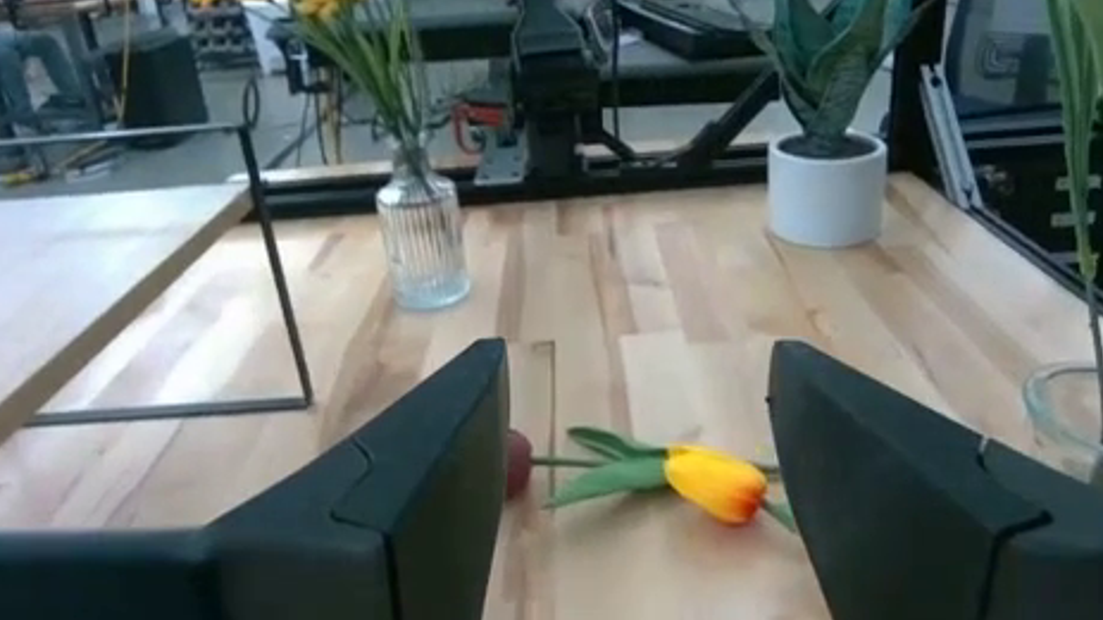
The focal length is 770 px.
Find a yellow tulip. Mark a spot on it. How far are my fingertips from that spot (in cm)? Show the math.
Where the fingertips would meet: pixel (642, 374), depth ~ 11.0 cm
Yellow tulip: pixel (715, 480), depth ~ 38.4 cm
Ahead = object depth - fingertip depth = 38.4 - 11.0 = 27.4 cm
Right of the fingertips ~ 6.2 cm
Down from the fingertips ~ 10.1 cm
Distance = sqrt(ahead**2 + right**2 + down**2) = sqrt(27.4**2 + 6.2**2 + 10.1**2) = 29.9 cm
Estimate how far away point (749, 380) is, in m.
0.500
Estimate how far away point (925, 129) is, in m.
0.791
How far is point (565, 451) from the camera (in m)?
0.446
